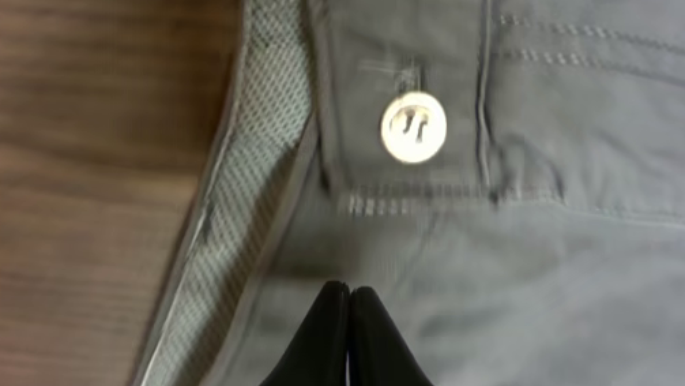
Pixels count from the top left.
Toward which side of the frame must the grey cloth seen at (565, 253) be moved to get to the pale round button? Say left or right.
left
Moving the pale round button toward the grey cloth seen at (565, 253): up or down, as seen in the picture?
down
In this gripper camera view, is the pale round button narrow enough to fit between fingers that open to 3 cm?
yes
